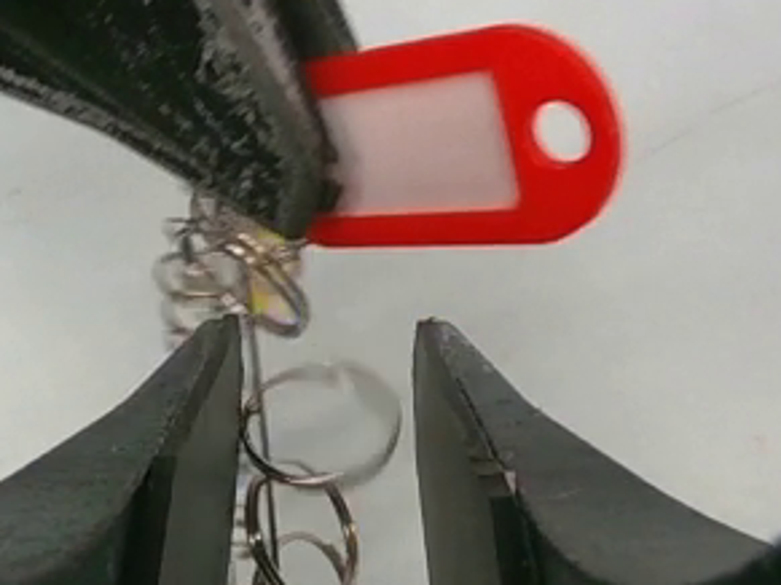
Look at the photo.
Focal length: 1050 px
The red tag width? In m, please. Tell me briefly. The red tag has a width of 0.022 m.
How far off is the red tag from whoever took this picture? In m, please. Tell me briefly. In this image, the depth of the red tag is roughly 0.109 m.
